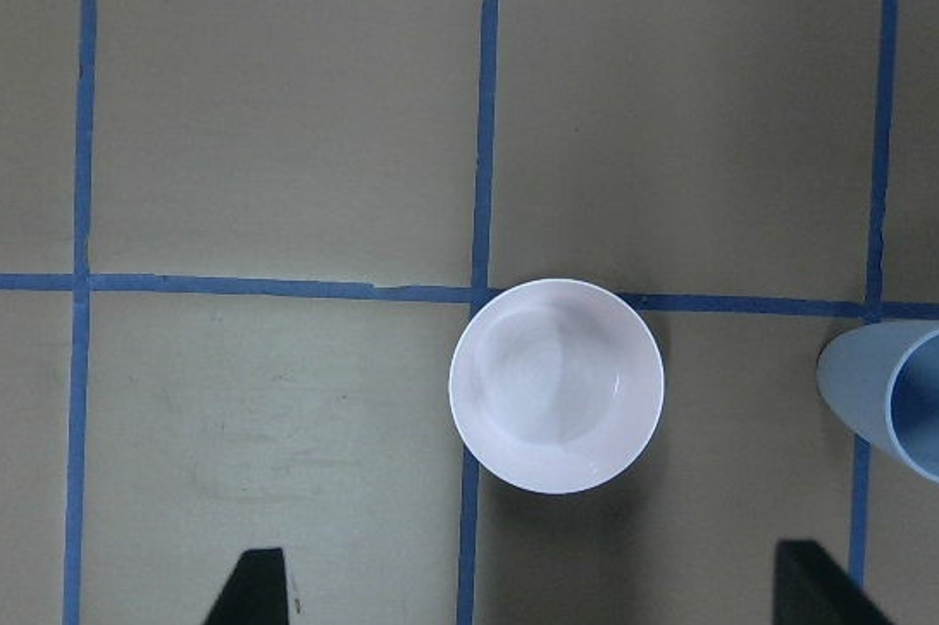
To get my fingers lined up with the blue cup, which way and how far do I move sideways in cm?
The TCP must translate sideways to align with the blue cup, by 25.0 centimetres right.

How far is the blue cup from me, looking through this camera in cm?
The picture puts the blue cup at a depth of 46.4 centimetres.

